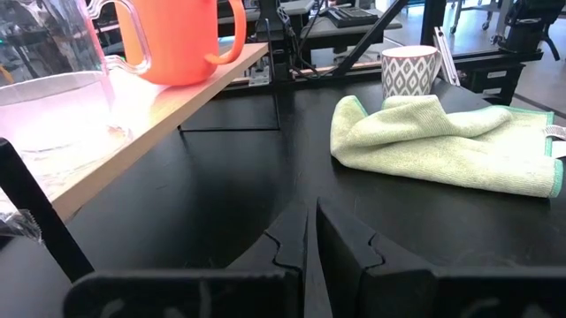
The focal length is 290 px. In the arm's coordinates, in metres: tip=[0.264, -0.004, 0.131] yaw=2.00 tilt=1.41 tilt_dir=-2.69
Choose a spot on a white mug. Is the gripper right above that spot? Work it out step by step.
White mug: pixel (409, 68)
Spot straight below the gripper: below the picture
Gap right in the picture: about 0.178 m
Gap up in the picture: about 0.370 m
Picture right, in the arm's axes = (cos(yaw), sin(yaw)) = (cos(2.00), sin(2.00)) = (-0.416, 0.909)
Picture up, in the arm's axes = (-sin(yaw), cos(yaw)) = (-0.909, -0.416)
Move = gap right * picture right + gap up * picture up = 0.178 * (-0.416, 0.909) + 0.370 * (-0.909, -0.416) = (-0.410, 0.008) m
New position = tip + move = (0.264, -0.004) + (-0.410, 0.008) = (-0.146, 0.004) m
Distance to move = sqrt((-0.410)^2 + 0.008^2) = 0.410 m
Lined up (within 0.02 m)? 0.410 >= 0.02, so no
